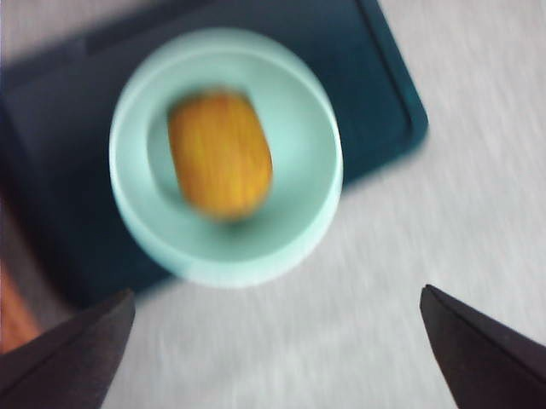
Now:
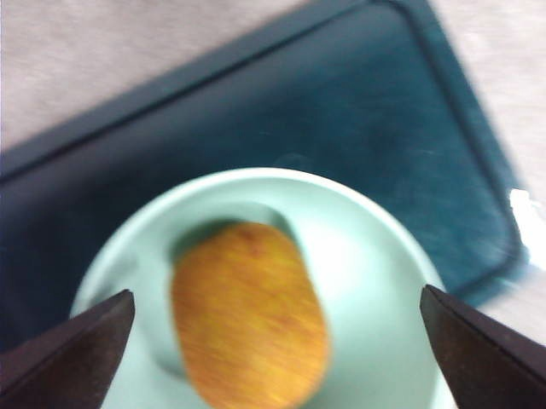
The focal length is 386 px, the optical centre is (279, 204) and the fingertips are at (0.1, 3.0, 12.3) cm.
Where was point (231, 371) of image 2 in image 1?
[208, 174]
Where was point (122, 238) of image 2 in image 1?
[133, 94]
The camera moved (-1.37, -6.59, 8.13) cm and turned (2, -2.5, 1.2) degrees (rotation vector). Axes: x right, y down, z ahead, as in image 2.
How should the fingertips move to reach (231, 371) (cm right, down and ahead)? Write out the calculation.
Match in image 1: (208, 174)
Lens distortion: small
Corrected for the turn = (208, 174) rotated by (-2, 2.5, -1.2) degrees = (225, 189)
Shift in y = 189 − 371 = -182 px
Pixels from centre = 189 − 204 = -15 px
Depth = (focal length × move down − pixels from centre × move ahead) ÷ shift = (386 × (-6.59) − (-15) × 8.13) ÷ (-182) = (-2543.74 − (-121.95)) ÷ (-182) = -2421.79 ÷ (-182) = 13.3 cm
Right of the camera = (x − centre x) × depth ÷ focal length = (231 − 279) × 13.3 ÷ 386 = -1.7 cm
Down from the camera = (y − centre y) × depth ÷ focal length = (371 − 204) × 13.3 ÷ 386 = 5.8 cm
Offset = (right, down, depth) − fingertips = (-1.7, 5.8, 13.3) − (0.1, 3.0, 12.3) = (-1.8, 2.8, 1.0) cm
Between the fingers? no
